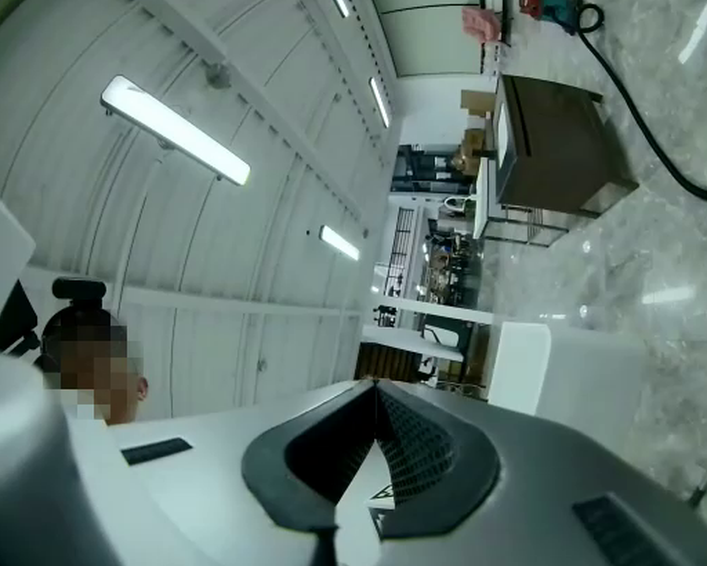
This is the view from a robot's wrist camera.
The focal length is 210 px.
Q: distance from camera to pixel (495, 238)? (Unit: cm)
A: Roughly 185.2 centimeters from the viewpoint.
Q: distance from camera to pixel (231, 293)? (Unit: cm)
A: Roughly 194.9 centimeters from the viewpoint.
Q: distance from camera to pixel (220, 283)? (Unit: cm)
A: Roughly 182.4 centimeters from the viewpoint.
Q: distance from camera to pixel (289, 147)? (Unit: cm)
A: Roughly 220.6 centimeters from the viewpoint.
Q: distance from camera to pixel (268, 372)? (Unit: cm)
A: Roughly 248.6 centimeters from the viewpoint.
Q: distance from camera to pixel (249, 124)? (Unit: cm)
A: Roughly 168.0 centimeters from the viewpoint.
